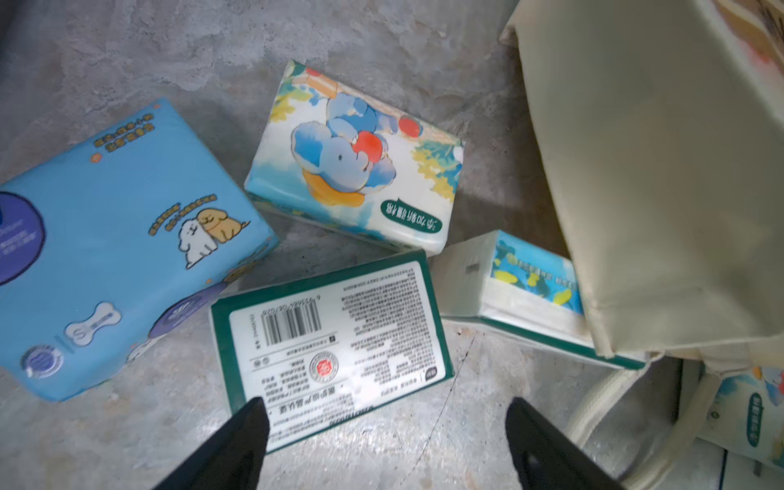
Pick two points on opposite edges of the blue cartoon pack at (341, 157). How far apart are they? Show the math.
Physical size ~ 13.4 cm
Opposite edges: (264, 130), (454, 197)
Size in pixels = sqrt((454 - 264)**2 + (197 - 130)**2) = 201 px
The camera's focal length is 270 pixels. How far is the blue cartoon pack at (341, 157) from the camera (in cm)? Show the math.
Distance from the camera = focal length * physical size / size in pixels = 270 * 13.4 / 201 = 18.0 cm
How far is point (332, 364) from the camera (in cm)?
17.0
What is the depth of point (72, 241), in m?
0.141
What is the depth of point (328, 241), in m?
0.233
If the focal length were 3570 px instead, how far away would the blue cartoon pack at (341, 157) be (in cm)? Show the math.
Distance from the camera = focal length * physical size / size in pixels = 3570 * 13.4 / 201 = 238.0 cm
